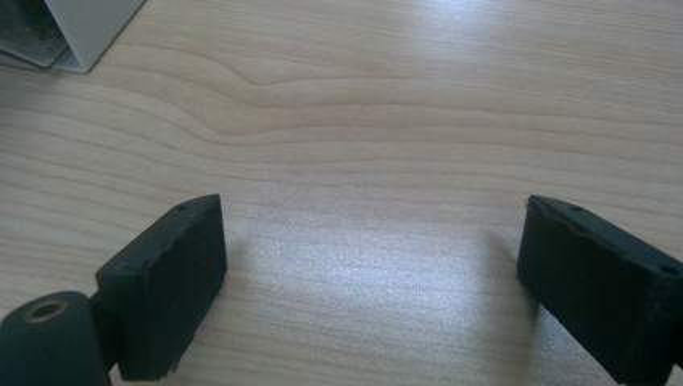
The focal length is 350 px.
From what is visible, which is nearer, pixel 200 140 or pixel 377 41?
pixel 200 140

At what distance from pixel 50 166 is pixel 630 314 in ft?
0.538

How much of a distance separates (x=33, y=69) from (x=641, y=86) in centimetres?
24.2

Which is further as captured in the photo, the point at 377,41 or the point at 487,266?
the point at 377,41

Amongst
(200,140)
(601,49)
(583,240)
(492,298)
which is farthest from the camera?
(601,49)

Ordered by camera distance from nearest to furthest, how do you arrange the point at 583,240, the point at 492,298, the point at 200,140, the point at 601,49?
the point at 583,240 → the point at 492,298 → the point at 200,140 → the point at 601,49

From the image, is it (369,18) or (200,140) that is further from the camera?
(369,18)

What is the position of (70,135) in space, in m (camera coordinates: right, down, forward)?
(-0.098, -0.020, 0.125)

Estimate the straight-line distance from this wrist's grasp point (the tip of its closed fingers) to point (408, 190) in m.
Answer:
0.016

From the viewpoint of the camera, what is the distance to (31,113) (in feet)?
0.428

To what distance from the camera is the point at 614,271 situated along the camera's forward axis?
0.206 feet

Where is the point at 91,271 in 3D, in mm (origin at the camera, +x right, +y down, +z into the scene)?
(-74, 23, 103)

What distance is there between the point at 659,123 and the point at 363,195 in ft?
0.374

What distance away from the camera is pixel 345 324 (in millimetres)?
97

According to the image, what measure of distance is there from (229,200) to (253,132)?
2.8cm

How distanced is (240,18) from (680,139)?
179mm

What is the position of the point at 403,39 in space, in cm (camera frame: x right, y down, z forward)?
(2.7, -6.5, 14.8)

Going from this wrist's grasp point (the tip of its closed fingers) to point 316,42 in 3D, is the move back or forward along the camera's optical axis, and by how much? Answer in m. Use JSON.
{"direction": "forward", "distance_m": 0.035}

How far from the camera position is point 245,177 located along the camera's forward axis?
0.118 m

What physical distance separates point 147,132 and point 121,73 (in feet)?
0.114

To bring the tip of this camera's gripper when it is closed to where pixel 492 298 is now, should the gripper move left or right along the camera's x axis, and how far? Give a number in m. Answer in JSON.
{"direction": "right", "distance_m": 0.035}

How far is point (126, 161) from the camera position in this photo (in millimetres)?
121

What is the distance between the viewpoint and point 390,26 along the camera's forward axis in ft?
0.500

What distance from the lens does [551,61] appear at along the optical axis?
0.142m

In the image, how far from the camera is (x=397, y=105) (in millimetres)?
132

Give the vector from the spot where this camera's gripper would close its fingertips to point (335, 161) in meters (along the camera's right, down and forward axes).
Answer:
(-0.011, -0.017, 0.009)

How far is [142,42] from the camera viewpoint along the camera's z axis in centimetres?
14.8
